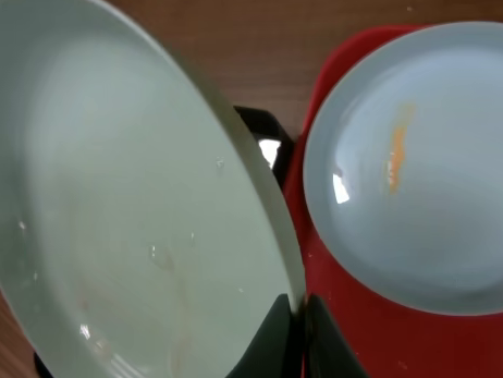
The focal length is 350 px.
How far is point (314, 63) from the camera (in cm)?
30.5
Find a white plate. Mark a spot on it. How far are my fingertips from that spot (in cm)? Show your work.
Where the fingertips would meet: pixel (298, 310), depth ≈ 9.5 cm
White plate: pixel (470, 174), depth ≈ 23.0 cm
Forward = object depth − fingertip depth = 23.0 − 9.5 = 13.5 cm
Right of the fingertips ≈ 11.2 cm
Down from the fingertips ≈ -3.9 cm
Total distance = √(forward² + right² + down²) = √(13.5² + 11.2² + (-3.9)²) = 18.0 cm
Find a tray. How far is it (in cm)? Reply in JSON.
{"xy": [409, 343], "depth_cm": 22.7}
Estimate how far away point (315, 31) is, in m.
0.31
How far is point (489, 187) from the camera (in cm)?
22.4
